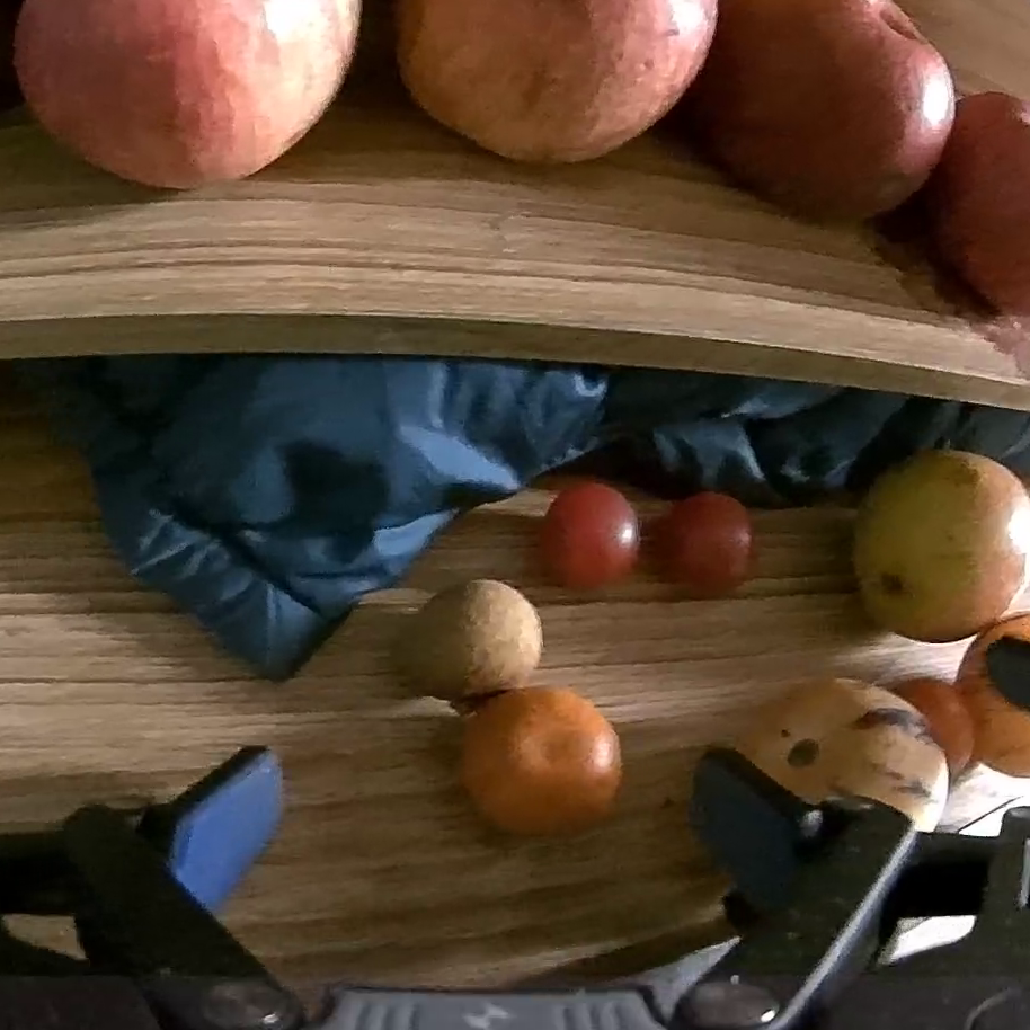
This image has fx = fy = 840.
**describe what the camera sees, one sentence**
A gripper with two open fingers faces a wood-grain surface scattered with small round fruits and a crumpled shiny fabric, with larger reddish fruits on a raised wooden ledge behind.

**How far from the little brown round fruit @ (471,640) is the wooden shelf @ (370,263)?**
3.0 in

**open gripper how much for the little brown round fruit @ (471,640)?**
1.3 in

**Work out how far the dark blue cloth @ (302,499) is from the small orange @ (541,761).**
2.8 in

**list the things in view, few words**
fruits, blue fabric, wooden ledge, gripper fingers

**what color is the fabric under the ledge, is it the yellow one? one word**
Blue

